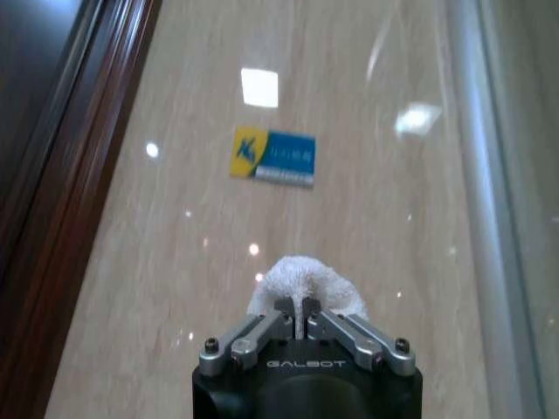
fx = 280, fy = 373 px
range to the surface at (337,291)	19 centimeters.
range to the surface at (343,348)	14 centimeters.
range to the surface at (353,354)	13 centimeters.
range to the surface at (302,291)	19 centimeters.
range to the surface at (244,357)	12 centimeters.
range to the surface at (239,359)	12 centimeters.
